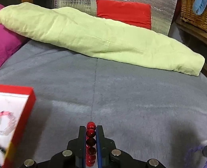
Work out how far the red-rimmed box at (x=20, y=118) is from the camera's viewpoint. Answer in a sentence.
The estimated depth of the red-rimmed box at (x=20, y=118) from the camera is 5.9 in.
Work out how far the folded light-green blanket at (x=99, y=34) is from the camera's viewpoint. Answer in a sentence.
The estimated depth of the folded light-green blanket at (x=99, y=34) from the camera is 14.4 in.
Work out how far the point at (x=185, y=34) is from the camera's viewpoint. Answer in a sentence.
The estimated depth of the point at (x=185, y=34) from the camera is 34.1 in.
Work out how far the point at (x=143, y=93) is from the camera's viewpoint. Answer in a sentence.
The estimated depth of the point at (x=143, y=93) from the camera is 11.6 in.
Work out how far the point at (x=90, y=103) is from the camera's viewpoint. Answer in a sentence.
The estimated depth of the point at (x=90, y=103) from the camera is 9.6 in.
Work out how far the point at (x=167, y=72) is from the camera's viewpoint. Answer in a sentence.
The estimated depth of the point at (x=167, y=72) from the camera is 16.4 in.
